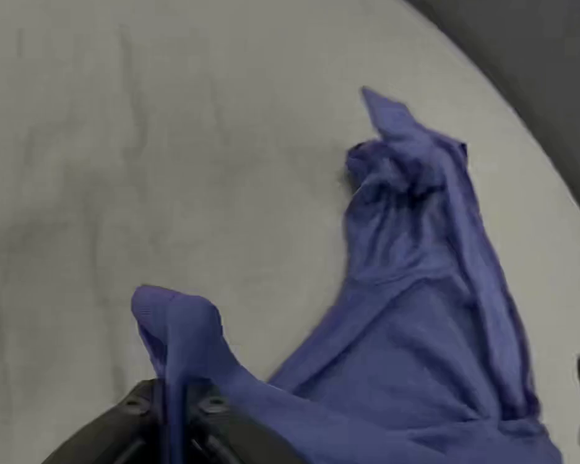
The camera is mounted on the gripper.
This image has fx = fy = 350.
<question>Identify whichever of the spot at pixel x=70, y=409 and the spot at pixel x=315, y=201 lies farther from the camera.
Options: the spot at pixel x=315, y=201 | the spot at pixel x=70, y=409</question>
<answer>the spot at pixel x=315, y=201</answer>
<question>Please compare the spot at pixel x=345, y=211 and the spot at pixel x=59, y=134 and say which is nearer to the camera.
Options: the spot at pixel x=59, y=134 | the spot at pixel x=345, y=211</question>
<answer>the spot at pixel x=59, y=134</answer>
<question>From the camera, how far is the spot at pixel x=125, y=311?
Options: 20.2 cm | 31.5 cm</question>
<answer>20.2 cm</answer>
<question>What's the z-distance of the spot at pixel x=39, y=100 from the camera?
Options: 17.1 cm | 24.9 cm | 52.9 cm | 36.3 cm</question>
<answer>24.9 cm</answer>
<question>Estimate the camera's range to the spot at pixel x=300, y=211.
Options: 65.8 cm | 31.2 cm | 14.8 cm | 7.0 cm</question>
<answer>31.2 cm</answer>
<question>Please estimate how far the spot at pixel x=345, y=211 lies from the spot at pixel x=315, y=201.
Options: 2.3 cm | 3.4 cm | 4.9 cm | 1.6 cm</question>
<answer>3.4 cm</answer>
